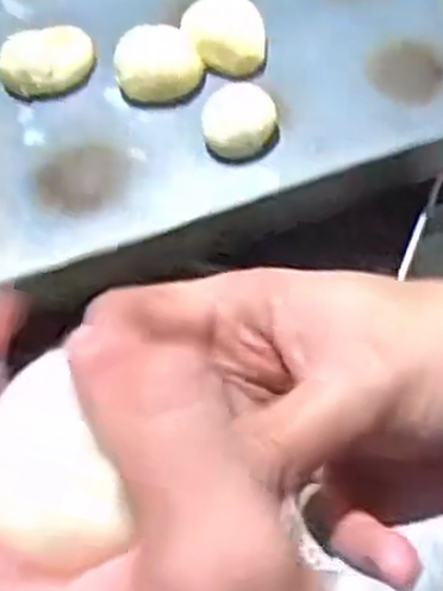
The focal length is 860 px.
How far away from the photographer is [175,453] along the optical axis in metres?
0.151

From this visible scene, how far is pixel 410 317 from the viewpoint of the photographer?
0.779 feet

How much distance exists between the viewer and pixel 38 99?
666 mm

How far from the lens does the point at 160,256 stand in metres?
0.563

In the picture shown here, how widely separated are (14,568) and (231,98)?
0.492 m

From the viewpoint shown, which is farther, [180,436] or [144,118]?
[144,118]

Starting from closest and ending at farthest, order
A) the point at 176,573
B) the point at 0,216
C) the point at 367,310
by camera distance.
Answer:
1. the point at 176,573
2. the point at 367,310
3. the point at 0,216

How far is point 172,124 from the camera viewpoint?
65.0 cm

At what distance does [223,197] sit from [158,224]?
52 mm

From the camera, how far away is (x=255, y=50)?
67.0 centimetres

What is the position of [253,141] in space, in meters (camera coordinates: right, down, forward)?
(0.022, -0.111, 0.610)

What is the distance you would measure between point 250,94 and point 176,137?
0.216 ft

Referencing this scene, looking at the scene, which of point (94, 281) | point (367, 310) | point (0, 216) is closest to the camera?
point (367, 310)

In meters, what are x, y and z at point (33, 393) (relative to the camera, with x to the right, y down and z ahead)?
(-0.038, 0.020, 0.183)

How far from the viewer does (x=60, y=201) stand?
63.7 centimetres

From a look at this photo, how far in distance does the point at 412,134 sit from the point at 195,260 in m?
0.199

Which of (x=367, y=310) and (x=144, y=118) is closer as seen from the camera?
(x=367, y=310)

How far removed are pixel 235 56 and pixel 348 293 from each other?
1.505 feet

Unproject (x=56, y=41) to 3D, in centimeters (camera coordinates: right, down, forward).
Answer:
(-12.5, -19.3, 65.3)

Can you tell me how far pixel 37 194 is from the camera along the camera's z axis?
0.642m

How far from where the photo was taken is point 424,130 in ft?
2.059

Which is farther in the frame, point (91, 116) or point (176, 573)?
point (91, 116)

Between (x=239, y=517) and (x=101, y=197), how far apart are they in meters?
0.502
